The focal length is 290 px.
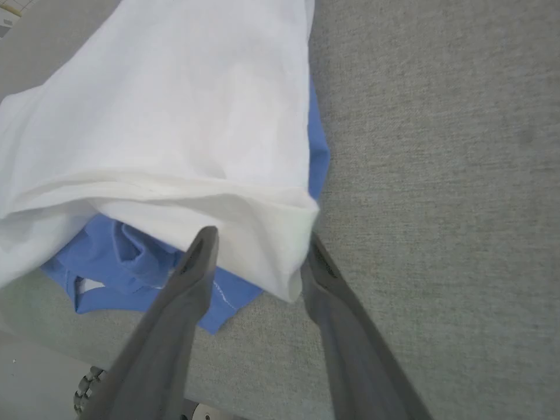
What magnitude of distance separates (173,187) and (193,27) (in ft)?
0.32

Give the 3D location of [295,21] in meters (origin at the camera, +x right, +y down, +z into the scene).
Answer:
(0.007, -0.084, 0.129)

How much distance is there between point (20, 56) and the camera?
0.35 m

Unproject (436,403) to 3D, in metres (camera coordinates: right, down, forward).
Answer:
(0.060, 0.075, 0.116)

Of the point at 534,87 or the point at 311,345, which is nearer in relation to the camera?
the point at 534,87

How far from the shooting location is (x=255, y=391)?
0.486 feet

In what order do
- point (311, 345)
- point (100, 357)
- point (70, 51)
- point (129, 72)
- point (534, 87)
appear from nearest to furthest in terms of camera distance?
point (534, 87), point (311, 345), point (129, 72), point (100, 357), point (70, 51)

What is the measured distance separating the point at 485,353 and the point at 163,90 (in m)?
0.20

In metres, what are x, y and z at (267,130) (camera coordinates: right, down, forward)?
(-0.006, -0.035, 0.127)

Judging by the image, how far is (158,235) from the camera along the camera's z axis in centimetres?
12.6

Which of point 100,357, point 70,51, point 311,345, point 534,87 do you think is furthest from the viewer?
point 70,51

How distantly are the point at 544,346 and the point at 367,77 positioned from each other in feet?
0.40

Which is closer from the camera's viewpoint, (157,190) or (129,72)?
(157,190)

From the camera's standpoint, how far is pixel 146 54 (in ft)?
0.56

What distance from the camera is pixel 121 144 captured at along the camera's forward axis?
0.16 metres

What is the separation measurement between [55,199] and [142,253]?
0.270ft

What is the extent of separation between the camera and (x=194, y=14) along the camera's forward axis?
0.16 metres

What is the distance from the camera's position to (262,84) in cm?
13.3

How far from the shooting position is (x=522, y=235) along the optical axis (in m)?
0.11

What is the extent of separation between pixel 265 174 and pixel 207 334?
100 millimetres

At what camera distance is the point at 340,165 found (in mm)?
137

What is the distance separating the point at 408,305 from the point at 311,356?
4.9 centimetres

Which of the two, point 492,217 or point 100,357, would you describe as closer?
point 492,217
